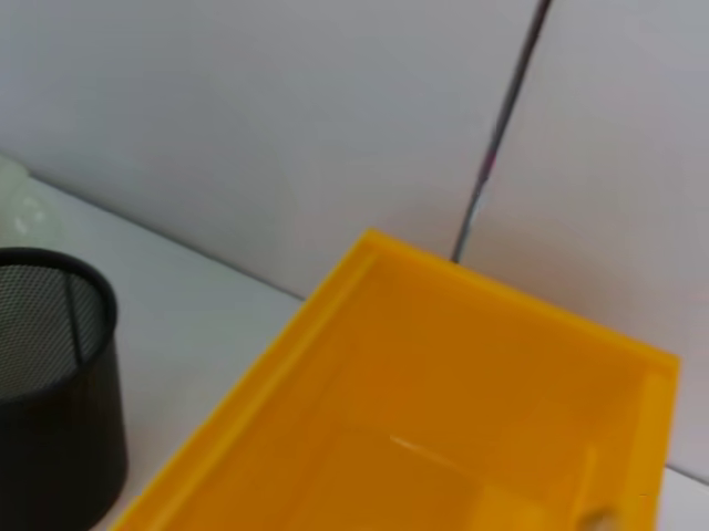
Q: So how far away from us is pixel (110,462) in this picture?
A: About 28.4 cm from the camera.
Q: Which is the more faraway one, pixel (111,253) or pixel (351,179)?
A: Farther: pixel (111,253)
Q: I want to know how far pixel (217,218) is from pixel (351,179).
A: I'd say 10.6 cm.
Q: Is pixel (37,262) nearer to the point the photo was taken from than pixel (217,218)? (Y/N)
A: Y.
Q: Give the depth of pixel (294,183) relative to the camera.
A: It's about 37.6 cm away.
